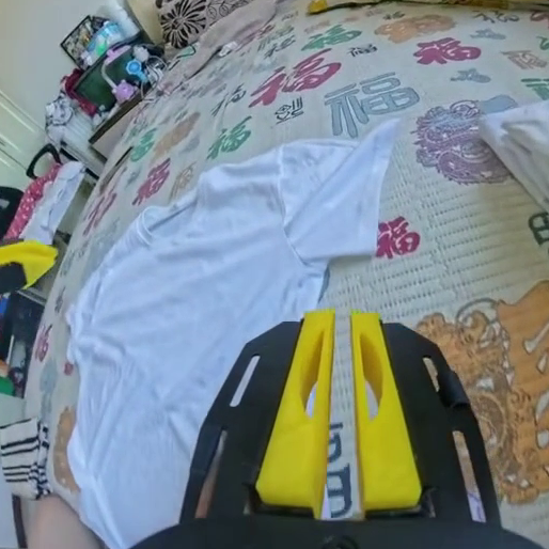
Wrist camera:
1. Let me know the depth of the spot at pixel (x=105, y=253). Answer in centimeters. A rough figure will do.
66 cm.
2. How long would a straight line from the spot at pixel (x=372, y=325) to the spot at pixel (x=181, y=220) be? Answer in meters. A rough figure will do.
0.46 m.
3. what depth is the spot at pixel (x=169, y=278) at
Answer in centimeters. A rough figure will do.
45 cm.
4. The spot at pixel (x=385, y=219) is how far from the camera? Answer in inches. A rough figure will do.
11 in.
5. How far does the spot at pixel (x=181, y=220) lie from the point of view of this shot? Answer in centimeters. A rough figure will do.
51 cm.
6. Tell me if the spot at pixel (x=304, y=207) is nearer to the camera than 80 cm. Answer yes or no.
Yes.
